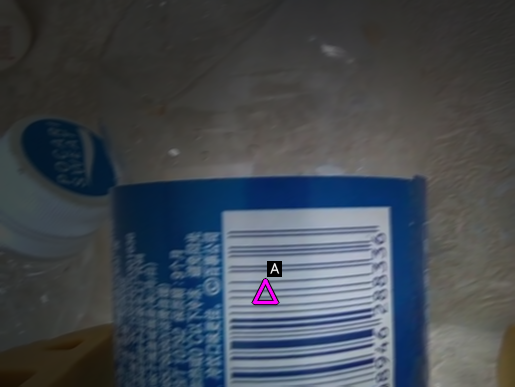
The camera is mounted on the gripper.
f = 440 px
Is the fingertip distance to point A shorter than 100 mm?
yes
